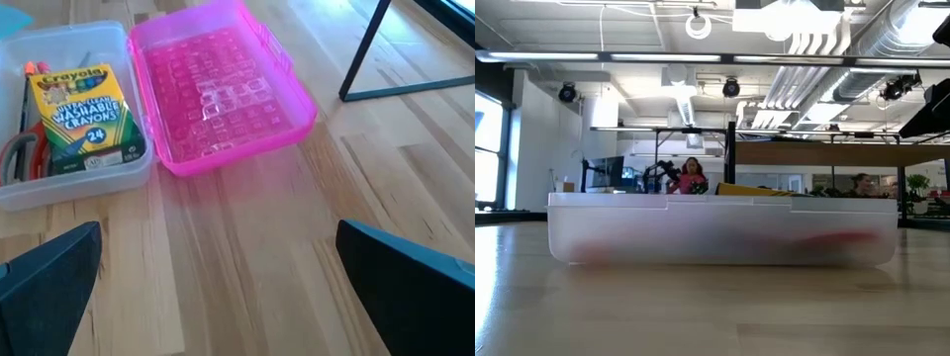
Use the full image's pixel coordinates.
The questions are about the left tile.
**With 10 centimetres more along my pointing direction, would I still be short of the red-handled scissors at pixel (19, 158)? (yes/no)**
Yes.

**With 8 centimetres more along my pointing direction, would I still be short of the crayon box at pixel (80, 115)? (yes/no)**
Yes.

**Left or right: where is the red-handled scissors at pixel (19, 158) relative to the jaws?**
left

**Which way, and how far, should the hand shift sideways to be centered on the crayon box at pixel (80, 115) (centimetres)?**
10.1 left

